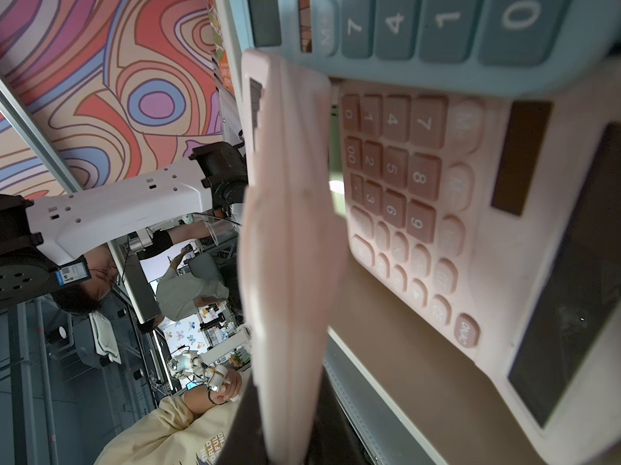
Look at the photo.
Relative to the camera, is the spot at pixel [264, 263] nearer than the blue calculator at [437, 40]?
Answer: Yep
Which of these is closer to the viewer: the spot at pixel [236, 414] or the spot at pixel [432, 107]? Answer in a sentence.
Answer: The spot at pixel [236, 414] is closer.
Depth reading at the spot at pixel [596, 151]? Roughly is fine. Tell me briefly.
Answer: Roughly 71 millimetres.
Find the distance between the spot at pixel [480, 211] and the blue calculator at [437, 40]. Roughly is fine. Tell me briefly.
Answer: Around 58 millimetres.
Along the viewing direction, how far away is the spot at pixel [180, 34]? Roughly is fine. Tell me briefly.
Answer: Maybe 496 millimetres.
